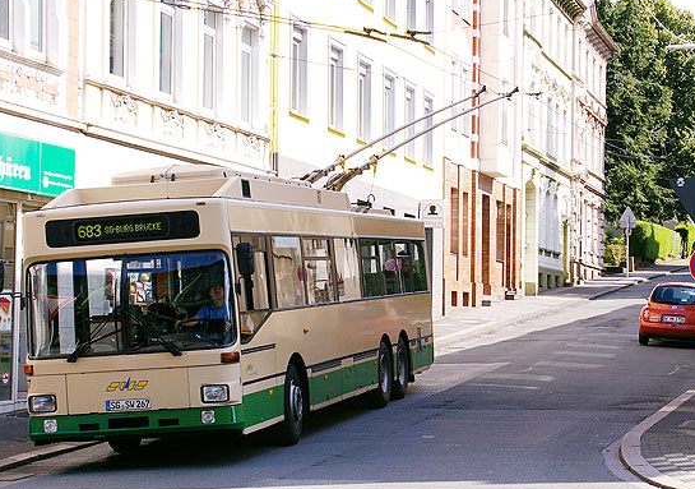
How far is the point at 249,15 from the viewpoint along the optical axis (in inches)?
1089

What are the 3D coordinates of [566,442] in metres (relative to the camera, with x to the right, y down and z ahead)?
(2.66, 2.40, 15.65)

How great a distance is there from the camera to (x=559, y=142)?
63.7m

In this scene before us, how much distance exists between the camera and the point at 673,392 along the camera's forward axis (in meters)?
21.6

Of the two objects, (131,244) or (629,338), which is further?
(629,338)

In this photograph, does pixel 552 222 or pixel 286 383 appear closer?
pixel 286 383

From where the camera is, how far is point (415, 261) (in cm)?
2239

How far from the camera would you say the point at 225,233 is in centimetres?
1388

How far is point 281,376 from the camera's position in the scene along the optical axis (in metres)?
15.1

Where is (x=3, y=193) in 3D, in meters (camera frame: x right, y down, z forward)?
(-4.95, -0.73, 18.74)

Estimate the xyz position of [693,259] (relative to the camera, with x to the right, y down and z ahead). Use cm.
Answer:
(392, 17, 1460)

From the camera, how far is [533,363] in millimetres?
26387

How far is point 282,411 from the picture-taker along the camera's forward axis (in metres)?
15.2

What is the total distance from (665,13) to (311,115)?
53079 millimetres

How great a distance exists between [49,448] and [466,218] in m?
32.5

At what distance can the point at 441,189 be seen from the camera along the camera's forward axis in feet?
145

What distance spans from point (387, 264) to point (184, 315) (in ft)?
23.3

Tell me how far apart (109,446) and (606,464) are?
6.43 metres

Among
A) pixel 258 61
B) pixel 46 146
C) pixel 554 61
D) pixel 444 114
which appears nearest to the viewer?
pixel 46 146

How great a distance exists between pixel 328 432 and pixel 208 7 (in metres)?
11.5

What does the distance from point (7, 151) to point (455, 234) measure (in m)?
29.0

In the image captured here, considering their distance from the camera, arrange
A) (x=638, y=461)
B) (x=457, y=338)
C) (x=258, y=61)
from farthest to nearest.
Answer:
(x=457, y=338) > (x=258, y=61) > (x=638, y=461)
